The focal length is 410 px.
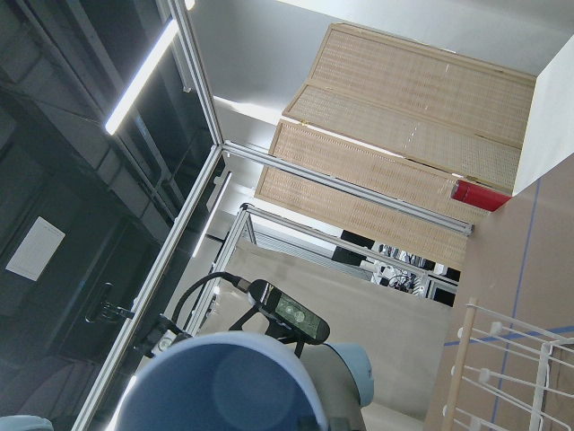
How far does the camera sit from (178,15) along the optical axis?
958mm

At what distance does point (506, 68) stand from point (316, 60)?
1031 millimetres

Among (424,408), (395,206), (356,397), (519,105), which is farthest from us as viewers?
(519,105)

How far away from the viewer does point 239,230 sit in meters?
2.025

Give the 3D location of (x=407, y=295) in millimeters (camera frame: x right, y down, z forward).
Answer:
(548, 372, 1885)

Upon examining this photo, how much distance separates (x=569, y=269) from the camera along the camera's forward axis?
0.756 m

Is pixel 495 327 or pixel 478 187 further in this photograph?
pixel 478 187

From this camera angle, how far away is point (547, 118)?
1.329m

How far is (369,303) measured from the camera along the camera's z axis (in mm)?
1876

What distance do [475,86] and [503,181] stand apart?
62.6 centimetres

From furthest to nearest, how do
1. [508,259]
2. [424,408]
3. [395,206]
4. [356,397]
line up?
[424,408]
[395,206]
[508,259]
[356,397]

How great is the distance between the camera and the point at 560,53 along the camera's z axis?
141.8cm

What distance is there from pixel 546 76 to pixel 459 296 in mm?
860

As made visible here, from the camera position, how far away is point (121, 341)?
1.241 meters

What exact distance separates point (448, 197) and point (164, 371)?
5.882 ft

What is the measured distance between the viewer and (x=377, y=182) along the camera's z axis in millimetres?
1855

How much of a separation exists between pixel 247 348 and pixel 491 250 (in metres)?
1.090

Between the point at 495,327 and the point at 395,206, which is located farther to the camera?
the point at 395,206

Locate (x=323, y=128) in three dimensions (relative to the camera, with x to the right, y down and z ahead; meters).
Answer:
(0.170, -0.402, 1.954)

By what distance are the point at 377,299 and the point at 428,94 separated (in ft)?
3.630

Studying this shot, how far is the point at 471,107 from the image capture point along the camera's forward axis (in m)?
2.148

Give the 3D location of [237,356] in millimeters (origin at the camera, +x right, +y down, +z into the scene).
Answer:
(-30, 86, 248)

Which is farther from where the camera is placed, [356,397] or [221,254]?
[221,254]
